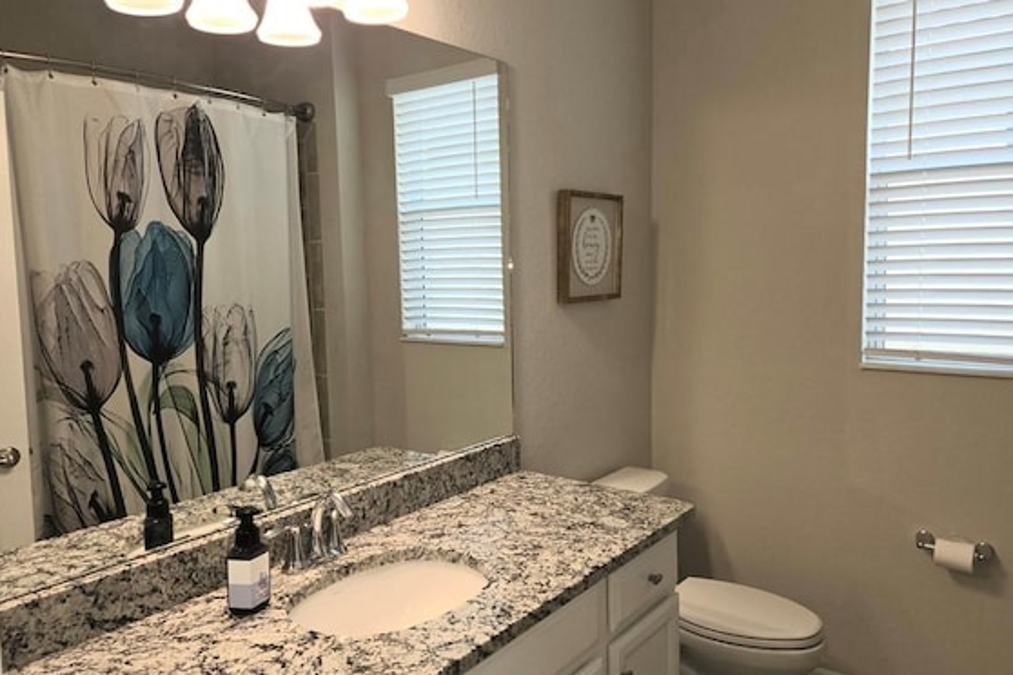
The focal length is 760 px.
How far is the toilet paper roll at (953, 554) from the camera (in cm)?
230.1
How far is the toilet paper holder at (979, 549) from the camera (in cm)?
237.1
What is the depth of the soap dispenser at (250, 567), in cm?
126.3
